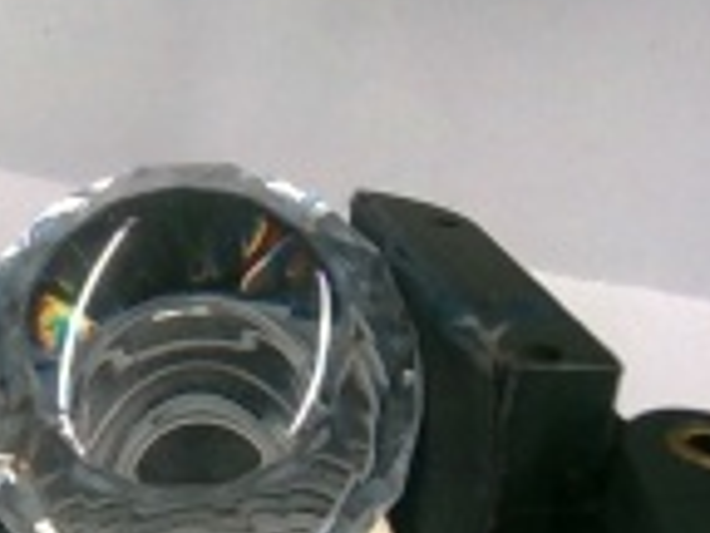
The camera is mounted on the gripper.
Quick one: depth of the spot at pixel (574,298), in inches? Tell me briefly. The camera is separated from the spot at pixel (574,298) by 6.7 inches.
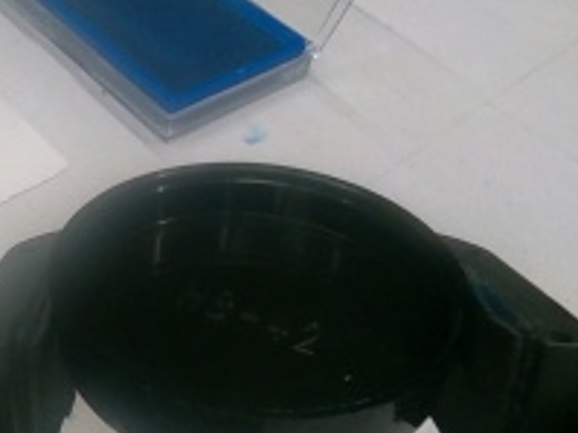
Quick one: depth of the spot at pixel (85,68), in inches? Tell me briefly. The camera is separated from the spot at pixel (85,68) by 10.5 inches.
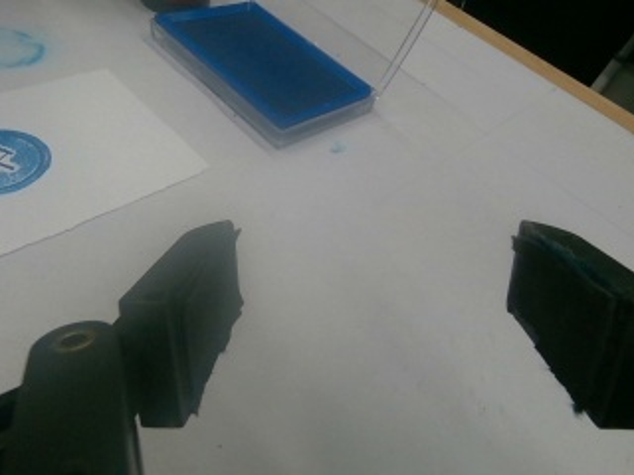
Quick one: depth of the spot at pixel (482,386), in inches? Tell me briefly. The camera is separated from the spot at pixel (482,386) by 7.2 inches.
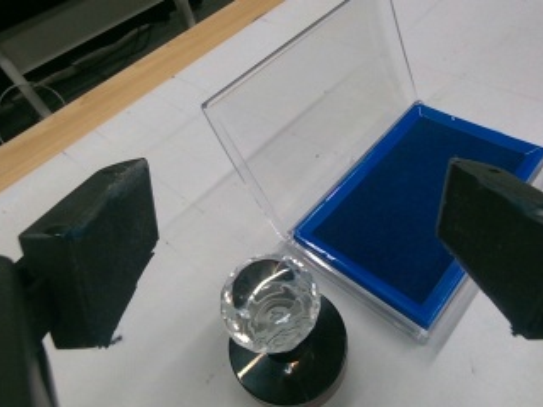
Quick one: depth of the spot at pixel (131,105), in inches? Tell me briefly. The camera is separated from the spot at pixel (131,105) by 13.2 inches.
